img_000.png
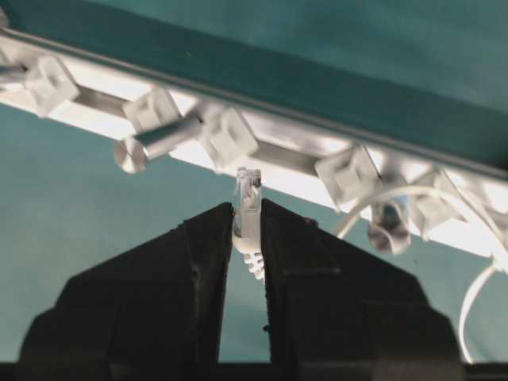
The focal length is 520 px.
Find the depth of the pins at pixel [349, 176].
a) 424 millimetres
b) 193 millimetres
b
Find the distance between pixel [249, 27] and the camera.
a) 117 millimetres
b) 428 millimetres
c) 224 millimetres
c
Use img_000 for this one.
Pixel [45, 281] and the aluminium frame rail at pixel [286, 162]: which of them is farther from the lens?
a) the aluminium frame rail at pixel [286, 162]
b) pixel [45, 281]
b
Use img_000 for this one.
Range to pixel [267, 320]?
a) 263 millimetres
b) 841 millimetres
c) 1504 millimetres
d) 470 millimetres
a
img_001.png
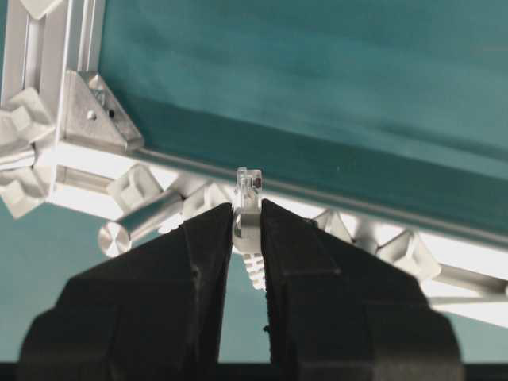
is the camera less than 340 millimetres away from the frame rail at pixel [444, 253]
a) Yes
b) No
a
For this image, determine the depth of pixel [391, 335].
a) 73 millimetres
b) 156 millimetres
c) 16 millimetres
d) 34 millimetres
a
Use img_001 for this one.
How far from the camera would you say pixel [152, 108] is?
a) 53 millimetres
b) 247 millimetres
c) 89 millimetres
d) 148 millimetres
b
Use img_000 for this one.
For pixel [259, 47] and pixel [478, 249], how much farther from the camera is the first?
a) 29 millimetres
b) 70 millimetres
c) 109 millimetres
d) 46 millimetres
a
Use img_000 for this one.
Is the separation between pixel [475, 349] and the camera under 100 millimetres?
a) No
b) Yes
a
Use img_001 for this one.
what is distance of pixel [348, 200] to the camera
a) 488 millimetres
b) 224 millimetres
b
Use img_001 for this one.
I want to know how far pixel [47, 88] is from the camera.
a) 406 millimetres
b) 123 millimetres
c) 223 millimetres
c
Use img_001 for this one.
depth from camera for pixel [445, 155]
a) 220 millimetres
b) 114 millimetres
a
